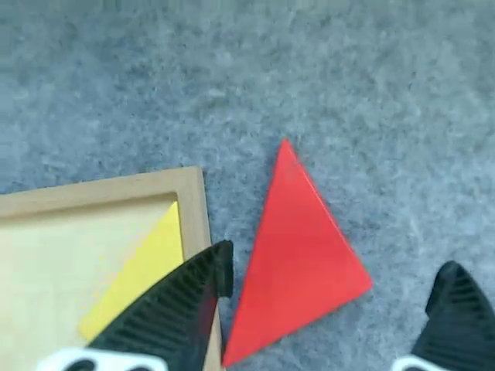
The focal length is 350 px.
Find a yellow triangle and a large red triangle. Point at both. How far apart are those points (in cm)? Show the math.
Yellow triangle: at (158, 255), depth ≈ 14.4 cm
Large red triangle: at (305, 270), depth ≈ 13.7 cm
Gap across the image ≈ 5.9 cm
Depth gap = 14.4 − 13.7 = 0.7 cm
Total distance = √(gap across the image² + depth gap²) = √(5.9² + 0.7²) = 5.9 cm
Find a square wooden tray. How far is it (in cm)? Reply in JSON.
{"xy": [67, 236], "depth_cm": 15.8}
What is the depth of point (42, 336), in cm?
15.6
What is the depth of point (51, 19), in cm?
17.1
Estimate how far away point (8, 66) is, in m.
0.172
